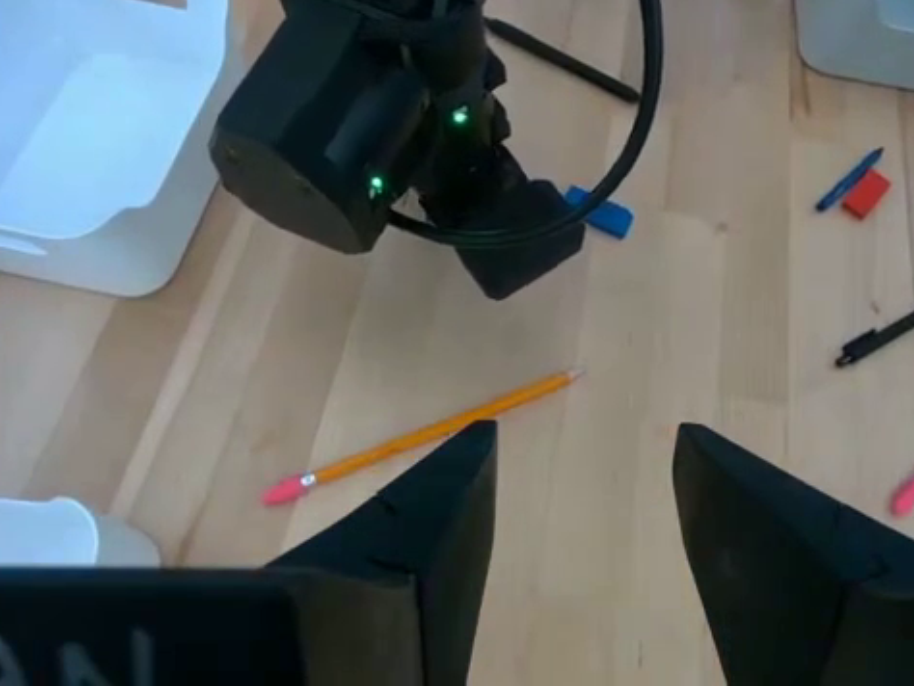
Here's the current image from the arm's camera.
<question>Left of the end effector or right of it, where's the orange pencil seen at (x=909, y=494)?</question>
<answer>right</answer>
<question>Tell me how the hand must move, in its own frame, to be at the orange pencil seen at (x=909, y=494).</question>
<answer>22.2 centimeters right, 16.2 centimeters down and 23.3 centimeters forward.</answer>
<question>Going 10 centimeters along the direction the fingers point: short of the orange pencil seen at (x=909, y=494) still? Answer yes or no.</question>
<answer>Yes.</answer>
